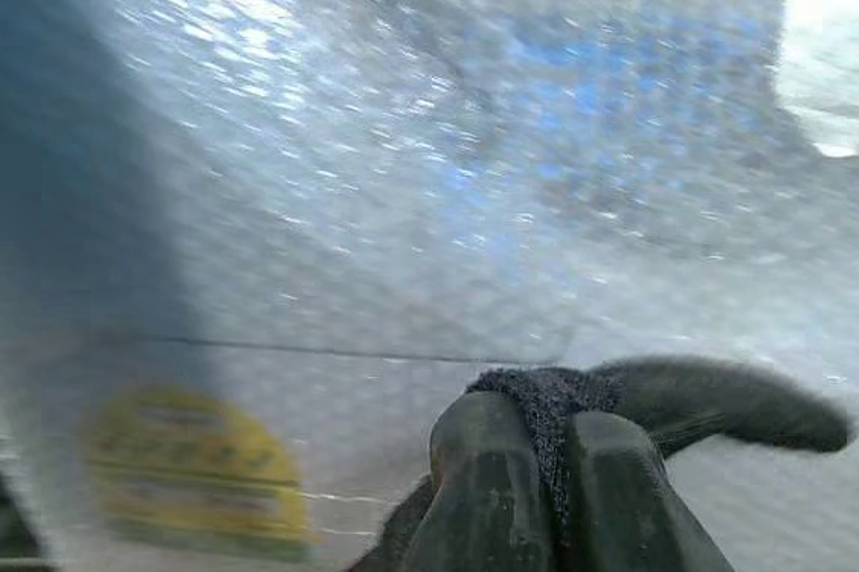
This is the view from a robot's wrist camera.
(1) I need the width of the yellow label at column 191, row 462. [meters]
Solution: 0.076
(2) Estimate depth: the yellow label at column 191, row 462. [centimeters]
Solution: 21.8
